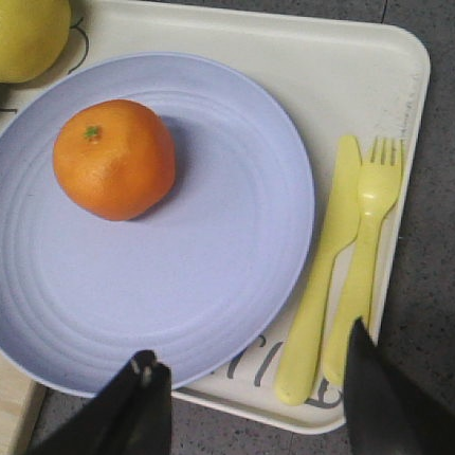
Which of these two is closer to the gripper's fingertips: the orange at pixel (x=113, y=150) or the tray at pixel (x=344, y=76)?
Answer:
The orange.
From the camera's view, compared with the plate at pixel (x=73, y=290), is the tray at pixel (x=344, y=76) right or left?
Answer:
Right.
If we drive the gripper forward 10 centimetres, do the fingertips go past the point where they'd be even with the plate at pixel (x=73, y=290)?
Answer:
No.
